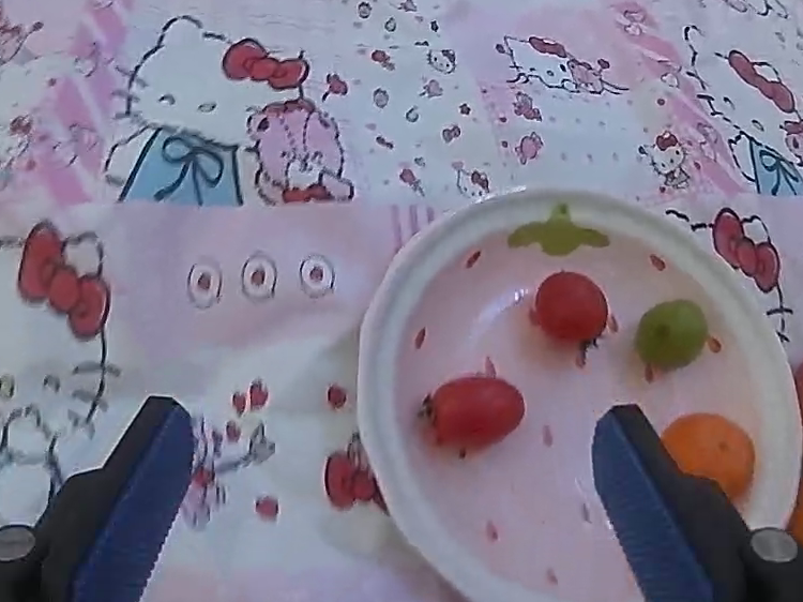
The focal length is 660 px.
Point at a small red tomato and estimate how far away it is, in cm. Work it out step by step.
Position in the image: (472, 410)
Opposite edges: (432, 430), (516, 390)
Apparent span = √((516 - 432)² + (430 - 390)²) = 93 px
True span ≈ 3.5 cm
Depth = focal length · true span / apparent span = 660 · 3.5 / 93 = 24.8 cm
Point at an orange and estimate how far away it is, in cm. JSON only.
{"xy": [705, 444], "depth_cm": 22.5}
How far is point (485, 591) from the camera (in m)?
0.20
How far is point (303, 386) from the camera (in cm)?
24.5
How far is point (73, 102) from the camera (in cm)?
27.1
